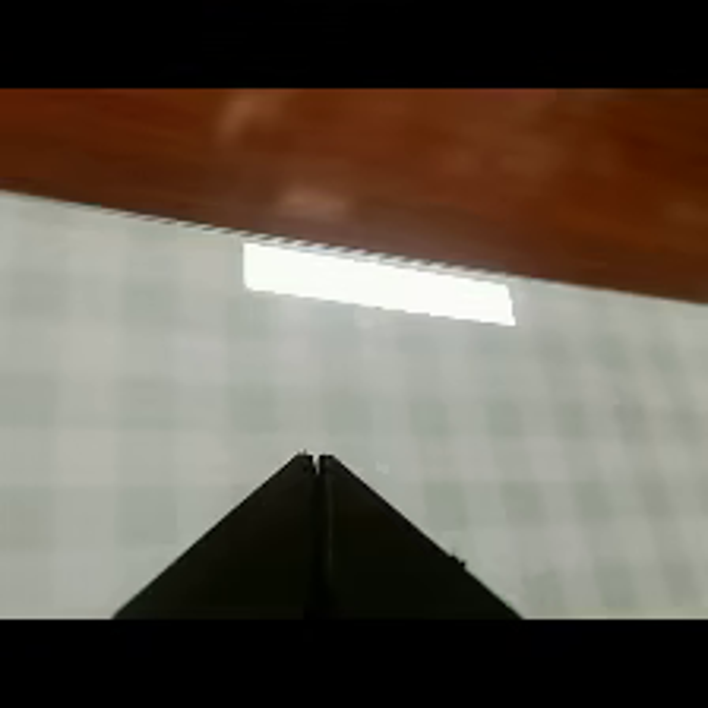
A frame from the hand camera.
Comparing how far the spot at 649,554 and the spot at 121,545 are from the camera, the farther is the spot at 649,554.
The spot at 652,548 has a depth from the camera of 668 millimeters.
The distance of the spot at 693,387 from the spot at 105,232 is about 601 millimeters.
From the viewpoint of this photo, the spot at 655,478 is 706 millimeters away.
Seen from the camera, the spot at 105,232 lies at a depth of 570 millimeters.
The scene depth at the spot at 617,437 is 708 millimeters.
The distance between the lens and the spot at 693,387 is 789 millimeters.
